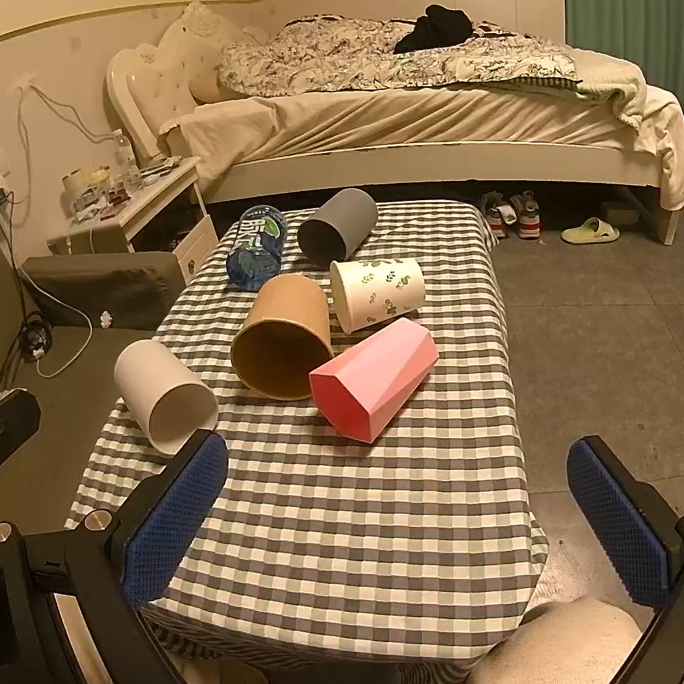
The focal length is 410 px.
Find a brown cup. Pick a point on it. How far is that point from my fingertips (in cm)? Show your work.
Where the fingertips would meet: at (402, 429), depth ≈ 12.9 cm
Brown cup: at (284, 339), depth ≈ 39.6 cm
Forward = object depth − fingertip depth = 39.6 − 12.9 = 26.7 cm
Right of the fingertips ≈ -11.6 cm
Down from the fingertips ≈ -1.4 cm
Total distance = √(forward² + right² + down²) = √(26.7² + (-11.6)² + (-1.4)²) = 29.1 cm
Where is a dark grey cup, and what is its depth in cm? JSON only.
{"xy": [346, 219], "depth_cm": 48.4}
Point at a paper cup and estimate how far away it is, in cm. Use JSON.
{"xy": [158, 381], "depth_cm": 28.9}
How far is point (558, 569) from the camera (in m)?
0.623
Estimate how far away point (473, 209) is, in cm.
59.9
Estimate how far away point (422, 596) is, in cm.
21.7
